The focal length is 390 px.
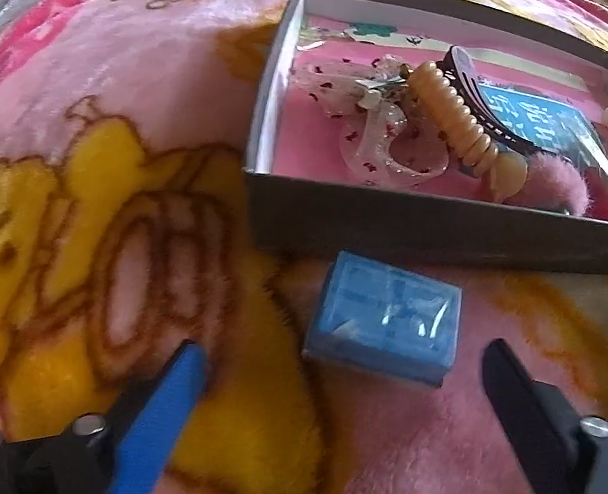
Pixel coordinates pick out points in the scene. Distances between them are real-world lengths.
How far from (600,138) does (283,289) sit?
0.245 meters

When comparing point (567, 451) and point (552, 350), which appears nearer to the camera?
point (567, 451)

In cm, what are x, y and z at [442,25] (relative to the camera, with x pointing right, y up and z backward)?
(10.8, 17.9, -26.5)

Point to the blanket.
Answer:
(23, 246)

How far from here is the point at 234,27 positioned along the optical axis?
262 mm

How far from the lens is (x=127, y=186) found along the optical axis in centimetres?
16.2

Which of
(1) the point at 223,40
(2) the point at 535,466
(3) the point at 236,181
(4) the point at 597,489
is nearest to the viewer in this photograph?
(4) the point at 597,489

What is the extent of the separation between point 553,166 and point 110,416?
0.571 ft

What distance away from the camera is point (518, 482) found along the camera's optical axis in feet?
0.332

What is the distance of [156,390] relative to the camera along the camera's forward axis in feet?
0.287

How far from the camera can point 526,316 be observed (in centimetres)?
13.5

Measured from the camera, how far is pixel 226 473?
103 millimetres

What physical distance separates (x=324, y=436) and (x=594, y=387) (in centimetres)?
11.0

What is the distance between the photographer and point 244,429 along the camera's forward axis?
0.111 metres

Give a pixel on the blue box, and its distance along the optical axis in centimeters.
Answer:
(385,325), 10.7 centimeters

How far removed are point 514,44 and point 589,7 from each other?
49.3cm

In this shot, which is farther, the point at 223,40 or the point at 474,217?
the point at 223,40

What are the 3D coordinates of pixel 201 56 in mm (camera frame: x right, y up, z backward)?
(-69, 123, -230)

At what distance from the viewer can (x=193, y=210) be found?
15.9cm
